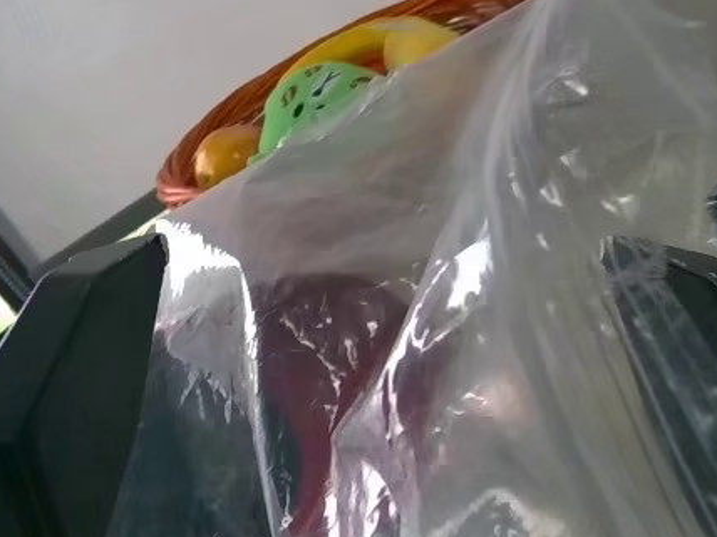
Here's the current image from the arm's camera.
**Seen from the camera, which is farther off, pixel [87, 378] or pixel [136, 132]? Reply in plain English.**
I think pixel [136, 132].

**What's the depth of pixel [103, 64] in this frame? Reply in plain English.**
It's 0.565m away.

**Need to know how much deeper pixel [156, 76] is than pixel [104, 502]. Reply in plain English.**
0.503m.

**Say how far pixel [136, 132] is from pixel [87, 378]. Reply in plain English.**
About 0.560m apart.

